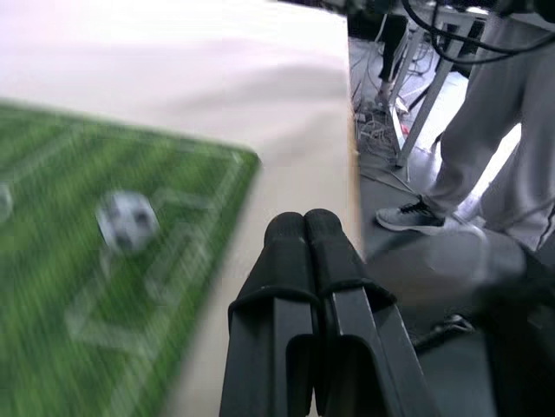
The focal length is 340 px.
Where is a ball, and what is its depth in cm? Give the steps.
Position in the image: (126, 221)
Edges: (101, 231), (152, 210)
Apparent size = √((152 − 101)² + (231 − 210)²) = 55 px
True size ≈ 2.3 cm
Distance = focal length × true size / apparent size = 340 × 2.3 / 55 = 14.2 cm
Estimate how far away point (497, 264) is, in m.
0.336
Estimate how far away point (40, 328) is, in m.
0.112
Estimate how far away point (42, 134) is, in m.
0.206
